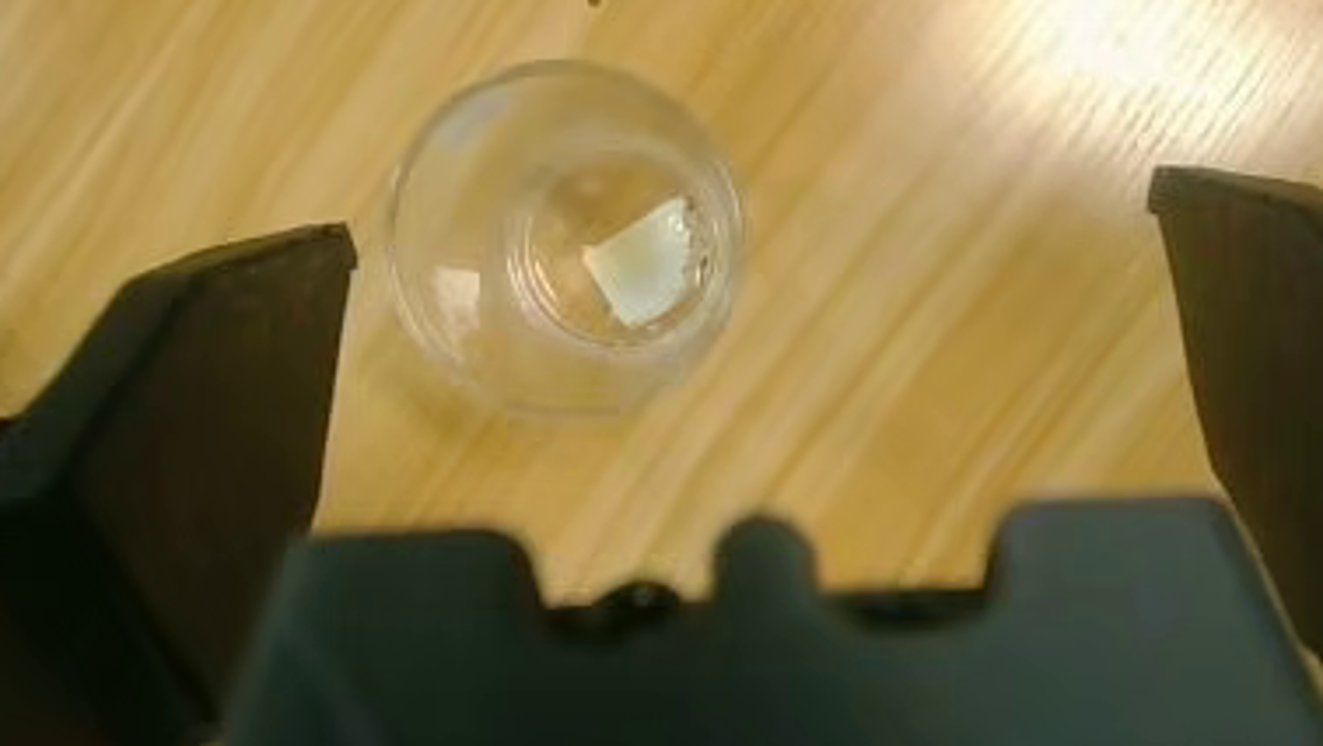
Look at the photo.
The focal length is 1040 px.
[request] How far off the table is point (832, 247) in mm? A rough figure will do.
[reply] approximately 0 mm
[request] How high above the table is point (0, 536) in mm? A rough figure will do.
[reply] approximately 216 mm
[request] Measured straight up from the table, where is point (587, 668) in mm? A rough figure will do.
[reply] approximately 236 mm
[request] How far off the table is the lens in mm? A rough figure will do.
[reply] approximately 286 mm
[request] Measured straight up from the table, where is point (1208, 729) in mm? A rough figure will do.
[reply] approximately 239 mm
